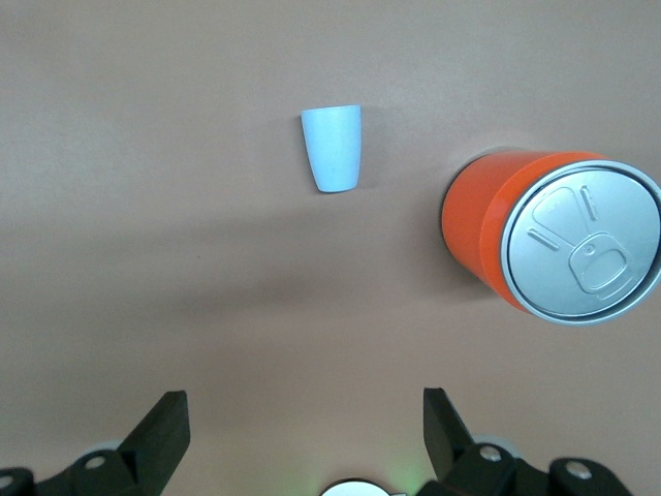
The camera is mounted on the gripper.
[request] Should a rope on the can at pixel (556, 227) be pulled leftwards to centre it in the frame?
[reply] yes
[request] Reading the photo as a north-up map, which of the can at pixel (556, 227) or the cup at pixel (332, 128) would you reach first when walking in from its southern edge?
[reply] the can
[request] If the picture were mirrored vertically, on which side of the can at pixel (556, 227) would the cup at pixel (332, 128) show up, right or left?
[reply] left
